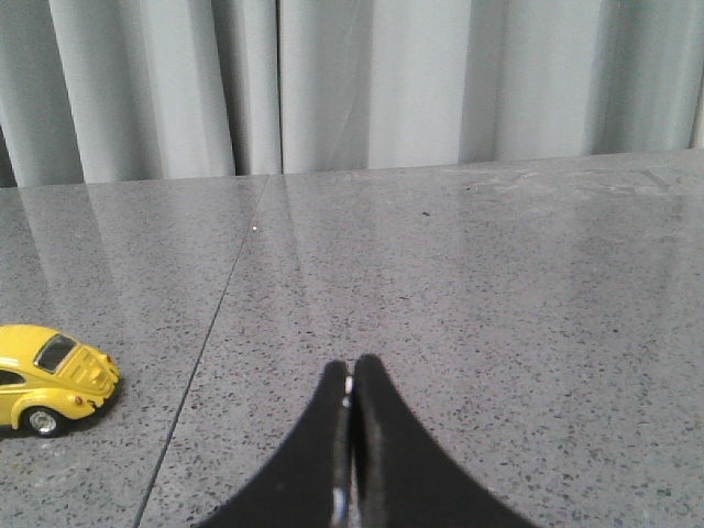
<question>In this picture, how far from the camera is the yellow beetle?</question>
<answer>I'd estimate 0.248 meters.</answer>
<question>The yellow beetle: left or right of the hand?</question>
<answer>Should be left.</answer>
